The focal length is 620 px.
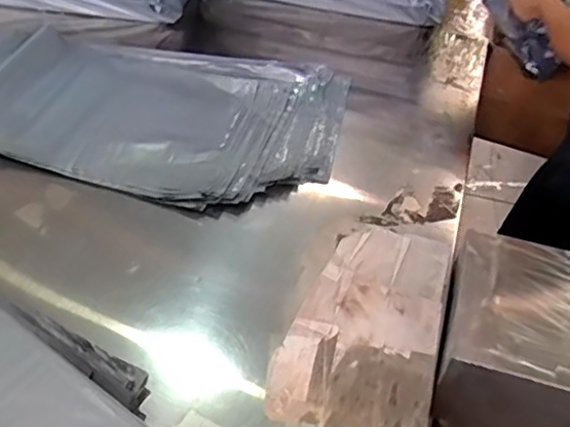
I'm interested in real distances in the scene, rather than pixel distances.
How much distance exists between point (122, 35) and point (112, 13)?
0.060m

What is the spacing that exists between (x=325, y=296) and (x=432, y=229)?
9.61 inches

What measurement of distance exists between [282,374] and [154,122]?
0.559 m

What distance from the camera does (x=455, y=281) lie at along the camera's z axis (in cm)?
92.9

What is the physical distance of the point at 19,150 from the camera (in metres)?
1.085

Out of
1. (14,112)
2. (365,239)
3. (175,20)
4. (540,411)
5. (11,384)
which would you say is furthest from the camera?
(175,20)

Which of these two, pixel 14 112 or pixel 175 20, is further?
pixel 175 20

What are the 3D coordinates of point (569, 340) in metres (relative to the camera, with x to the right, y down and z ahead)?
(0.356, 0.159, 0.785)

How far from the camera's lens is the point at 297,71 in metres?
1.296

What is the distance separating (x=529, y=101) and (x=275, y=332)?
949 millimetres

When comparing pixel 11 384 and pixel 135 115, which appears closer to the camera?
pixel 11 384

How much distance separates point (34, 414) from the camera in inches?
25.97

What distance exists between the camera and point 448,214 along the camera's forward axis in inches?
41.91

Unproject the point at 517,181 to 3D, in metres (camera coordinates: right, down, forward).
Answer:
(0.907, -0.126, 2.457)

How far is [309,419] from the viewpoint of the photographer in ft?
2.549

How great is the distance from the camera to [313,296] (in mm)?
910

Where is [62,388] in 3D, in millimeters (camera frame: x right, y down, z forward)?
(-249, 196, 672)

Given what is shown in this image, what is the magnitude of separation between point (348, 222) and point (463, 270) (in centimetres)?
20.9

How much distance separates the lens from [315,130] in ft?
3.906

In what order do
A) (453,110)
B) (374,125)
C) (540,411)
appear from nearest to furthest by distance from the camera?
1. (540,411)
2. (453,110)
3. (374,125)

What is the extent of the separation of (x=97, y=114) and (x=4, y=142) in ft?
0.569

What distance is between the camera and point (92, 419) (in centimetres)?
65.9

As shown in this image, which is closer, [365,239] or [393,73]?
[365,239]
